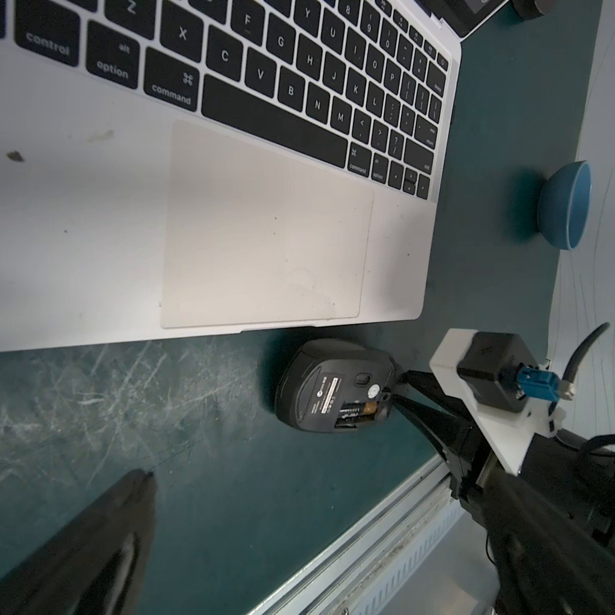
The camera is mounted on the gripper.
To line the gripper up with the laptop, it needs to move 3.2 inches to the left.
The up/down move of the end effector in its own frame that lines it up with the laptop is 2.7 inches up.
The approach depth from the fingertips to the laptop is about 3.0 inches.
